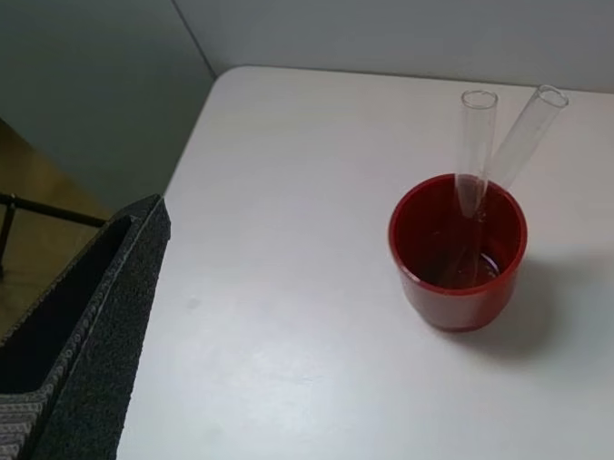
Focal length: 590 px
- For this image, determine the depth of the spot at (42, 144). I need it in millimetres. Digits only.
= 933
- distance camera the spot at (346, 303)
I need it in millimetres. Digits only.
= 441
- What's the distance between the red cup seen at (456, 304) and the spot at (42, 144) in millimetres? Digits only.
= 789
